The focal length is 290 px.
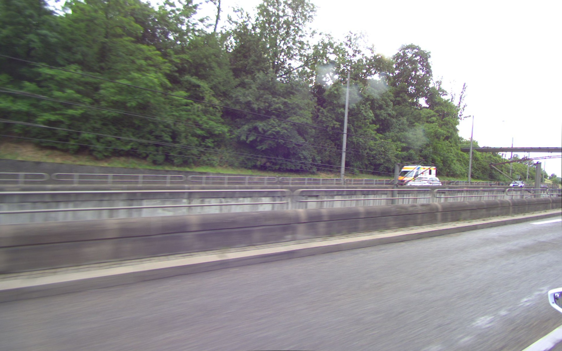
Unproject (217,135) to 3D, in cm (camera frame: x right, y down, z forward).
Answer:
(-606, -375, 2659)

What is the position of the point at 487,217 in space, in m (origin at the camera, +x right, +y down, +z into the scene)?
(7.14, 1.34, 10.09)

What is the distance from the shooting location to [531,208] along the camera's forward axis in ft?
43.1

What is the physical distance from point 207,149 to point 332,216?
66.4ft

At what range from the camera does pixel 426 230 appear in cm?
765

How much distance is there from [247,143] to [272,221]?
872 inches

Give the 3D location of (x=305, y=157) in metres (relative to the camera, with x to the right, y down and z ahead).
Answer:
(2.25, -2.01, 29.61)

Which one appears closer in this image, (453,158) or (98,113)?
(98,113)

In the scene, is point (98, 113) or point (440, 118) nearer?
point (98, 113)

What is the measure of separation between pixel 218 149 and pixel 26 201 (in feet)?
52.0

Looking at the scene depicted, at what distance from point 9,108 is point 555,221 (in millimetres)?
27722

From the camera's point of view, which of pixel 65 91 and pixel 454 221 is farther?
pixel 65 91

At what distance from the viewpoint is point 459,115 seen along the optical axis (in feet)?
233

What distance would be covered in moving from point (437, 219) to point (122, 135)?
68.1 ft

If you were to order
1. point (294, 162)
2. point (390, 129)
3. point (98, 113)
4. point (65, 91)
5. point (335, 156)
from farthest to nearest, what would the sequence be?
point (390, 129) → point (335, 156) → point (294, 162) → point (98, 113) → point (65, 91)

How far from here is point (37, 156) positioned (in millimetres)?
17833

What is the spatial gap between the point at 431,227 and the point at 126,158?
20549 millimetres

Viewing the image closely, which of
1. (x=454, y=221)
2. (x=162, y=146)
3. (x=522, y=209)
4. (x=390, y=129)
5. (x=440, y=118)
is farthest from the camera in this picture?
(x=440, y=118)

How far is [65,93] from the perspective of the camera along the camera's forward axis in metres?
18.0

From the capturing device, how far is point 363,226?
7.03 meters

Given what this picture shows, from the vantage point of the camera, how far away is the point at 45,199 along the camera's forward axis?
11.0m

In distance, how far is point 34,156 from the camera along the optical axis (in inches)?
704

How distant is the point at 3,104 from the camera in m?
16.7
